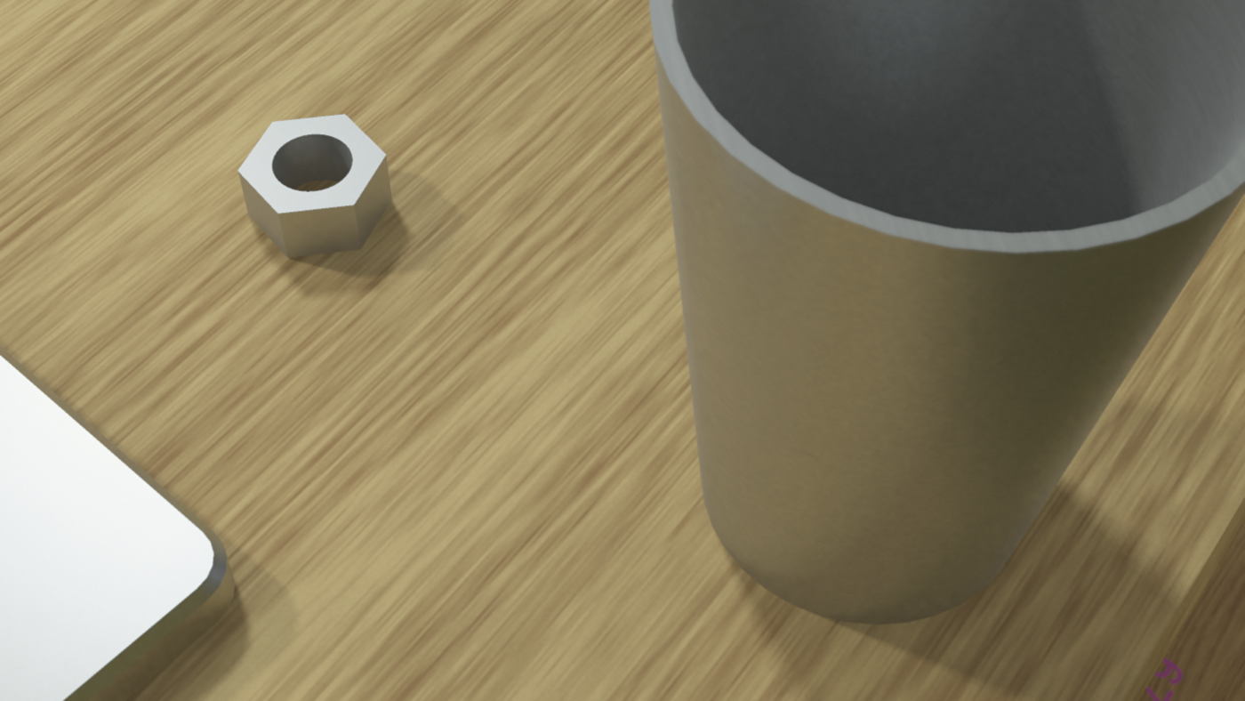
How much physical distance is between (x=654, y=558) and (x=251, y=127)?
137 millimetres

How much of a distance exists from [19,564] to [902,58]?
169 millimetres

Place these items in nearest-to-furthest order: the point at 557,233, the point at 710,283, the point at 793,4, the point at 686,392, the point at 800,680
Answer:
1. the point at 710,283
2. the point at 793,4
3. the point at 800,680
4. the point at 686,392
5. the point at 557,233

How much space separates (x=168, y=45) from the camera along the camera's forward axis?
14.99 inches

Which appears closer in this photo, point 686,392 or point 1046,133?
point 1046,133

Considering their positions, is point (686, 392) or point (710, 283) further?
point (686, 392)

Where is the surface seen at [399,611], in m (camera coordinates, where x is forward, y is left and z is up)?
(0.293, 0.039, -0.045)

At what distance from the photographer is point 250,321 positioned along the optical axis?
0.332 metres

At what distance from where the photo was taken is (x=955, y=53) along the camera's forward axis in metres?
0.274

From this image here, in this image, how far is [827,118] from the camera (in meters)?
0.282

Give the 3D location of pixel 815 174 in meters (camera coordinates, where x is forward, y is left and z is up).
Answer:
(0.290, -0.033, 0.030)

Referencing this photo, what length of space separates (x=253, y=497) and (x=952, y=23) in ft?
0.486

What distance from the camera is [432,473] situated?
0.311m

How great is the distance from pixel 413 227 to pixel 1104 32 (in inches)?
5.88

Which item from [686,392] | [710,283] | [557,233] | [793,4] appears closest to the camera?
[710,283]

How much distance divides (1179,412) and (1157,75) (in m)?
0.093

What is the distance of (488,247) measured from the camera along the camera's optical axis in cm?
34.5

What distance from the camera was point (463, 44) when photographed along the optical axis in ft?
1.255

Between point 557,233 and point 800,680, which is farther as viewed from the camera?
point 557,233

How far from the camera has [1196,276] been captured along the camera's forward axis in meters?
0.343

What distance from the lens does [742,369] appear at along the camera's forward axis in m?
0.244

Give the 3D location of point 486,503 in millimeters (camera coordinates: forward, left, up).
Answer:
(307, 25, -28)

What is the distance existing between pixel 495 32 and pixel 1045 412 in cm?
19.2
